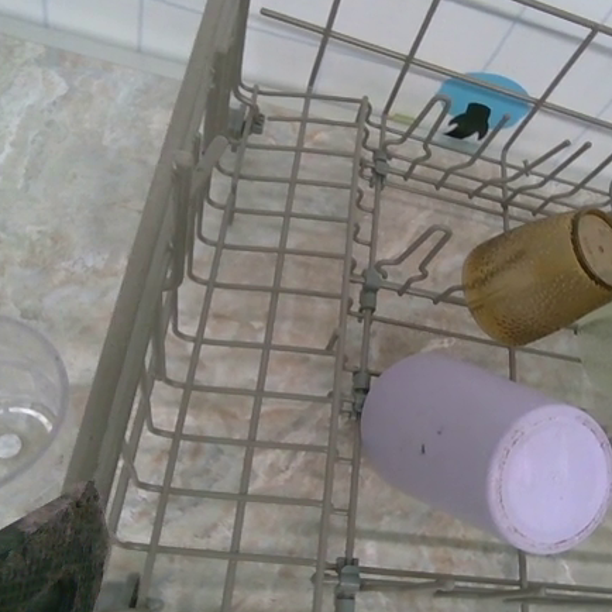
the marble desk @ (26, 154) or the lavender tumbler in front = The lavender tumbler
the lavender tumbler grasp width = 0.063m
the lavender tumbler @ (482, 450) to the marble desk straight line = 0.370m
